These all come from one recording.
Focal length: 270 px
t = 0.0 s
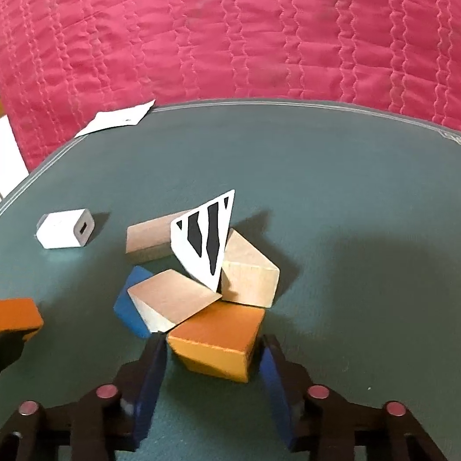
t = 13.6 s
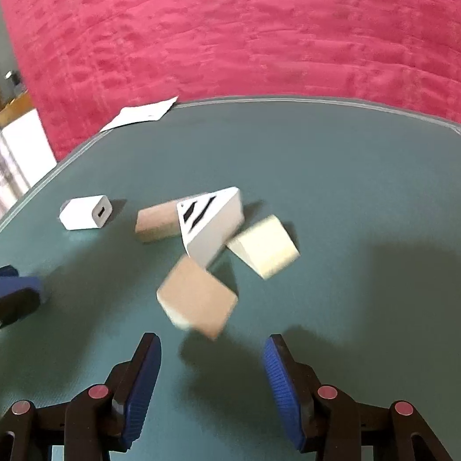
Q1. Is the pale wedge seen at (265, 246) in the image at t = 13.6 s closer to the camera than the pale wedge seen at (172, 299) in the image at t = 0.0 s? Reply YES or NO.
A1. NO

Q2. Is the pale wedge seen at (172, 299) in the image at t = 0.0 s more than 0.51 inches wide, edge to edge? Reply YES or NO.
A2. YES

